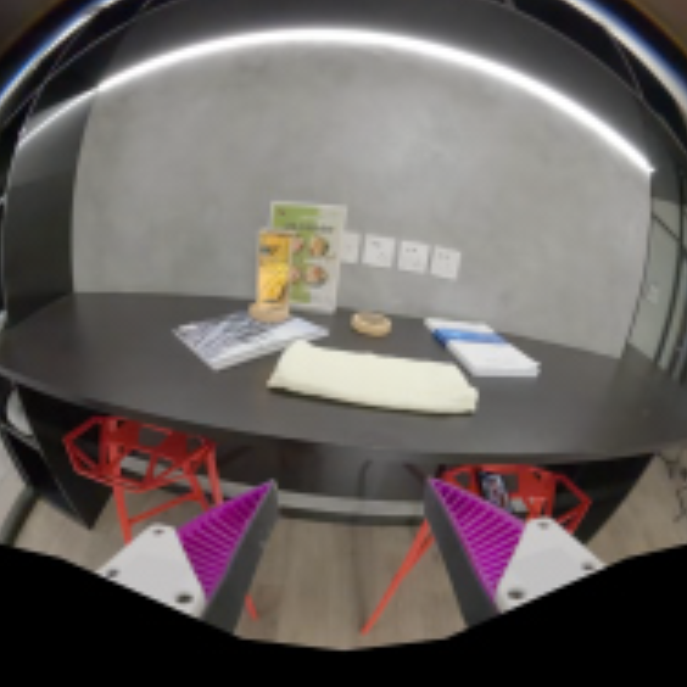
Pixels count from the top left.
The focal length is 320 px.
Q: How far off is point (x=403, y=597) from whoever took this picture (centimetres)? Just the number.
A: 100.1
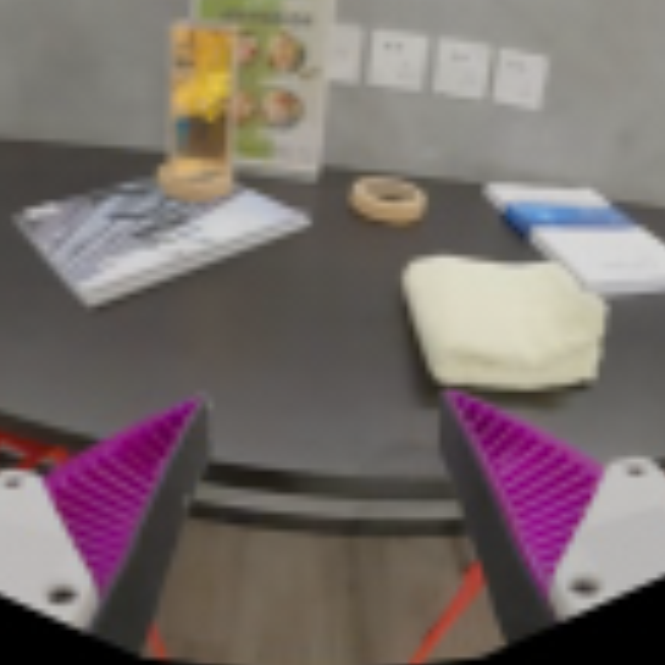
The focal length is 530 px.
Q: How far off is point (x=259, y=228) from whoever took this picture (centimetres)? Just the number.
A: 61.4
